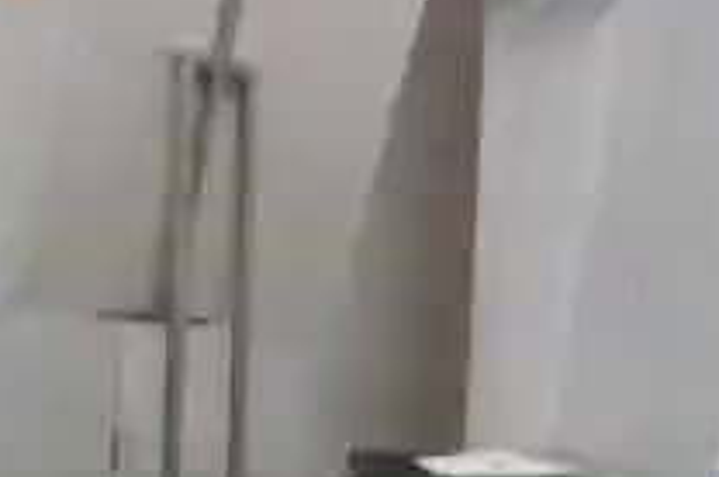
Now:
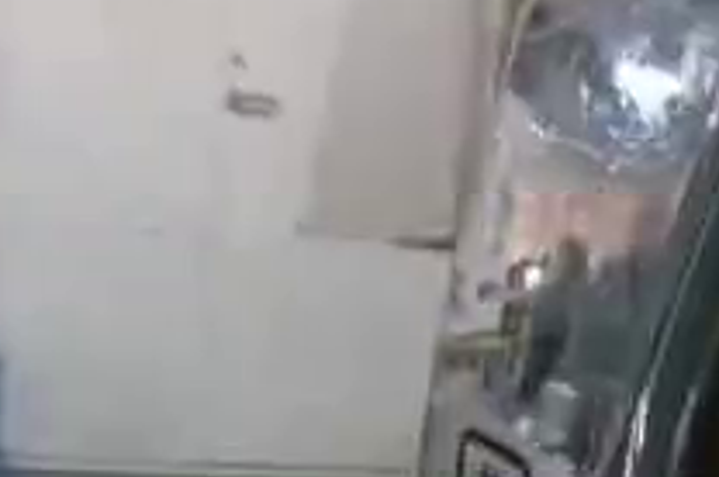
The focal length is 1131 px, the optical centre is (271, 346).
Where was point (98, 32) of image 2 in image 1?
out of view
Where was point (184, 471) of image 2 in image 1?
out of view
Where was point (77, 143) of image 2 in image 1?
out of view
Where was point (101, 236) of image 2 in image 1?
out of view
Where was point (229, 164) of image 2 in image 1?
out of view
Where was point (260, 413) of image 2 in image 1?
out of view
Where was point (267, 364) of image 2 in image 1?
out of view
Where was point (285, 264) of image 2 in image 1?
out of view
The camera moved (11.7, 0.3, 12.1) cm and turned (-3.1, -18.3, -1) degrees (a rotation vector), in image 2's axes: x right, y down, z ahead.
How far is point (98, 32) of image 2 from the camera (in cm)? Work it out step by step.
In image 1: out of view, so can't triangulate
Depth by eye ≈ 337.4 cm
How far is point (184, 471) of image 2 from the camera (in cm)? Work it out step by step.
In image 1: out of view, so can't triangulate
Depth by eye ≈ 345.1 cm
